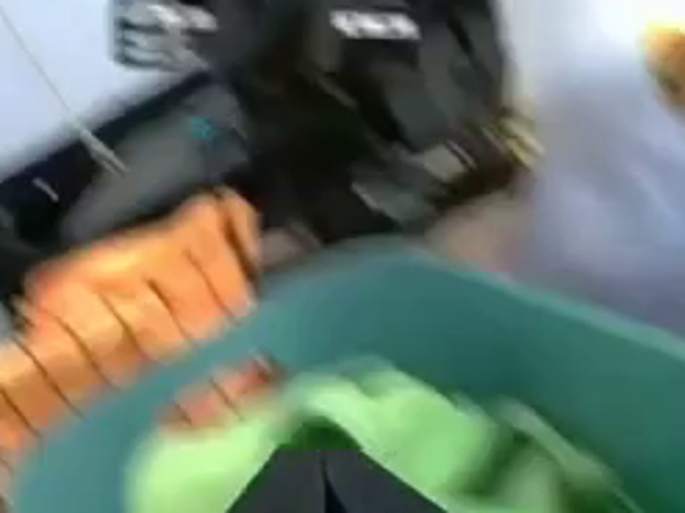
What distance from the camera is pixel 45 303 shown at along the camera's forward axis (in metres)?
0.572

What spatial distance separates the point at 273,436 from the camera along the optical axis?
25.6 cm

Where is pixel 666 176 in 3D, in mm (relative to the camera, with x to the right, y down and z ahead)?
(94, -23, 278)

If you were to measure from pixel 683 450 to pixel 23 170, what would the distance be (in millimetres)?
3552

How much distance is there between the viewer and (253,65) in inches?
20.58

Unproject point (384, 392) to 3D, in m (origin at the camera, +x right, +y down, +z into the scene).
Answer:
(0.012, 0.042, 0.277)

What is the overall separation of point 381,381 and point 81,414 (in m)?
0.153

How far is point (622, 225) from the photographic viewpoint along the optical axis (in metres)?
0.279

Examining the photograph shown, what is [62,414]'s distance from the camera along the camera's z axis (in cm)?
56.1

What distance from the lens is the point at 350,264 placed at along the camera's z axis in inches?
14.70

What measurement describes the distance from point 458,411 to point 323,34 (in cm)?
30.4

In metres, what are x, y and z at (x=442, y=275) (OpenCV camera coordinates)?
(0.035, 0.008, 0.340)

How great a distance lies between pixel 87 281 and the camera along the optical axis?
571 mm

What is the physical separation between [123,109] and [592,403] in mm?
3358

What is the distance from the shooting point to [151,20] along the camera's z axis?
53.0cm

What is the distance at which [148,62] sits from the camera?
536mm

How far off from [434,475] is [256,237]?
54.5 centimetres
